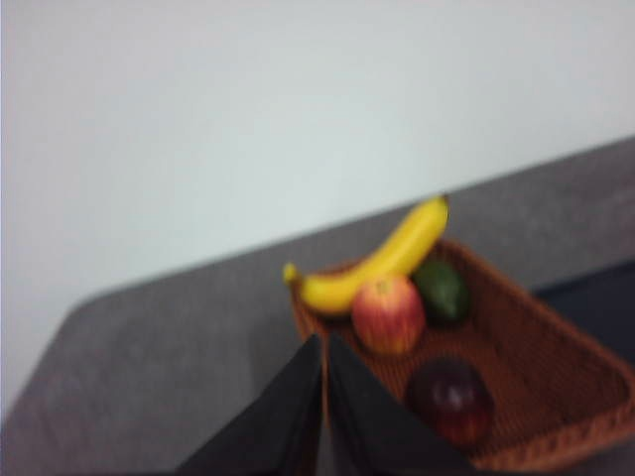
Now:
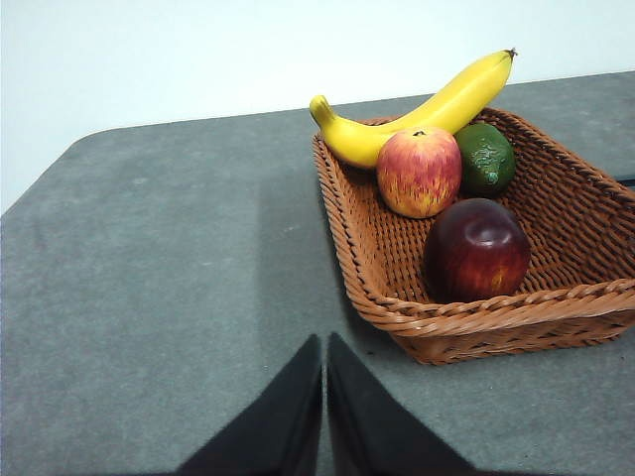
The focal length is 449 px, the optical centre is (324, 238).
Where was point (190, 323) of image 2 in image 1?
out of view
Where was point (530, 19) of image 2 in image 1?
[461, 135]
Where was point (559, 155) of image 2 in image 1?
[504, 289]
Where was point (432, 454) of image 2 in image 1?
on the gripper
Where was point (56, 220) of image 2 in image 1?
[62, 409]
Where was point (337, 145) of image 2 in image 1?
[312, 303]
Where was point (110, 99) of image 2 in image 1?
[98, 265]
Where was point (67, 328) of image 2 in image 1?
out of view
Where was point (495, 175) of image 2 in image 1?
[453, 309]
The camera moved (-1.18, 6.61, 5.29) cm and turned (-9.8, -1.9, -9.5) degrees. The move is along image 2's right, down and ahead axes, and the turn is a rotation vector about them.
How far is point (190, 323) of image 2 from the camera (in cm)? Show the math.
In image 1: out of view, so can't triangulate
Depth by eye ≈ 30.7 cm
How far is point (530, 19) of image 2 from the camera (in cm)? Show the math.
In image 1: (461, 135)
Lens distortion: small
Without the rotation = (461, 135) rotated by (9.8, 1.9, 9.5) degrees = (508, 76)
Shift in y = 76 - 19 = 57 px
Pixels from centre = 76 - 238 = -162 px
Depth = (focal length * move down - pixels from centre * move ahead) / shift = (449 * 6.61 - (-162) * 5.29) / 57 = (2967.89 - (-856.98)) / 57 = 3824.87 / 57 = 67.1 cm
